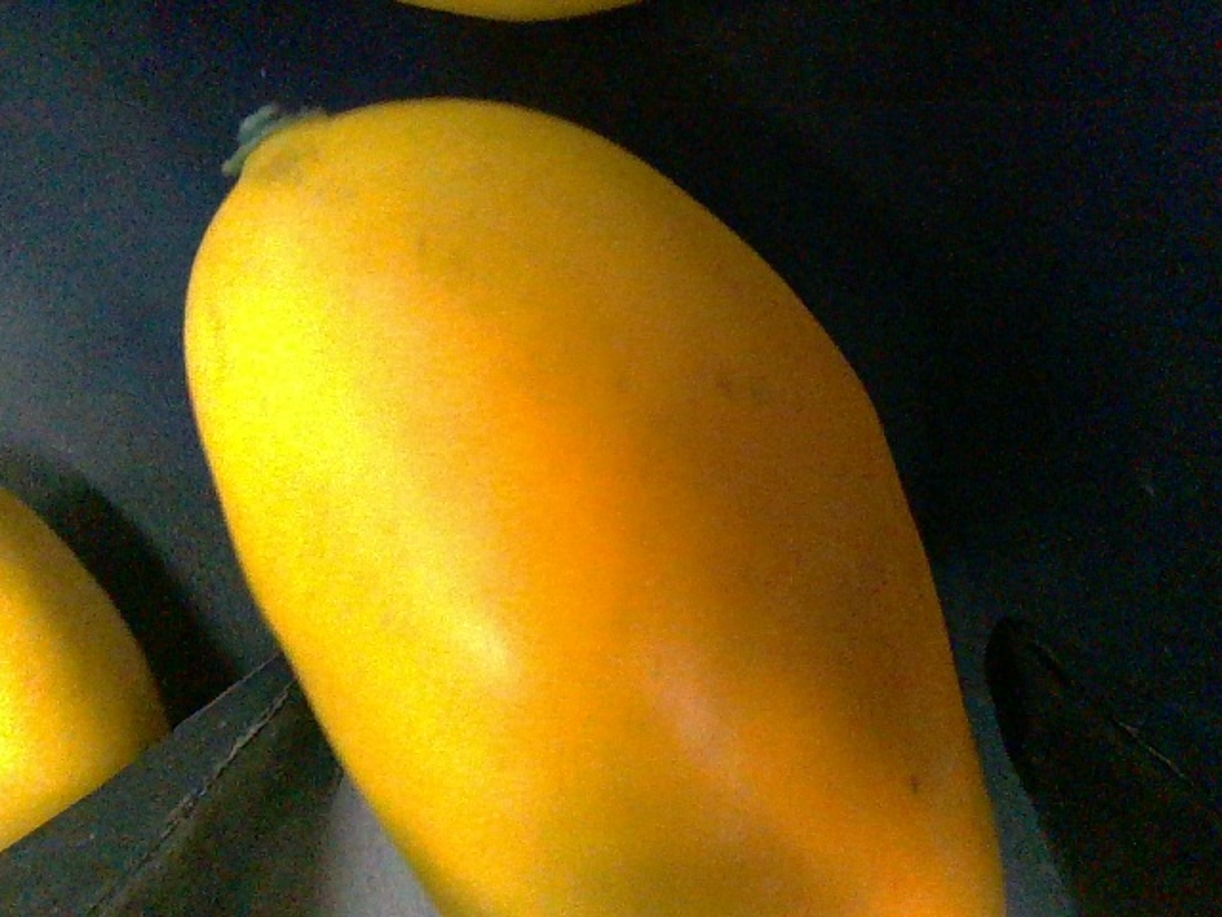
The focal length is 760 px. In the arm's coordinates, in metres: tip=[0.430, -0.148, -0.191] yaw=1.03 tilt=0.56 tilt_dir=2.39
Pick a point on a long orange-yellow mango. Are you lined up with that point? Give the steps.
Long orange-yellow mango: pixel (575, 533)
Where the gripper would land: (671, 638)
Gap right in the image ≈ -0.017 m
Gap up in the image ≈ 0.017 m
Image right, in the arm's axes = (cos(yaw), sin(yaw)) = (cos(1.03), sin(1.03)) = (0.515, 0.857)
Image up, in the arm's axes = (-sin(yaw), cos(yaw)) = (-0.857, 0.515)
Move = gap right × image right + gap up × image up = -0.017 × (0.515, 0.857) + 0.017 × (-0.857, 0.515) = (-0.023, -0.006) m
Goal = tip + move = (0.430, -0.148) + (-0.023, -0.006) = (0.407, -0.154) m
Distance to move = √((-0.023)² + (-0.006)²) = 0.024 m
Lined up (within 0.02 m)? 0.024 ≥ 0.02, so no
